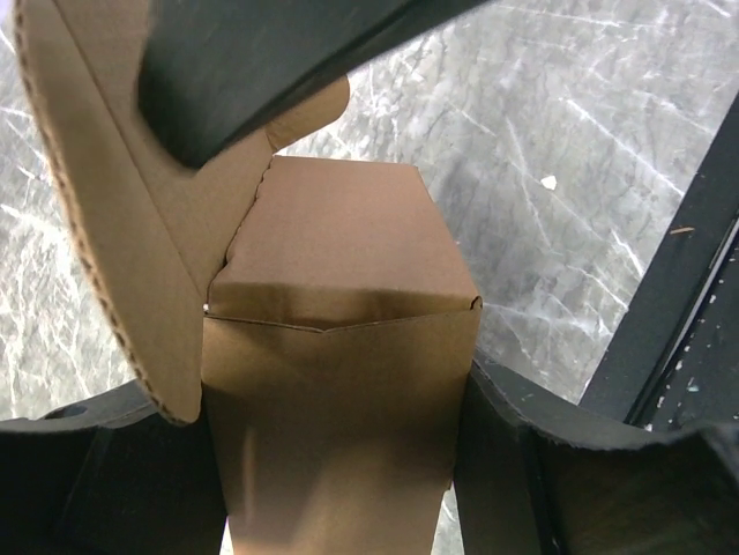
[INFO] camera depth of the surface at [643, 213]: 0.268 metres.
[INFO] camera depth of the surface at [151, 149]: 0.067 metres.
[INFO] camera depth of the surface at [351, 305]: 0.088 metres.
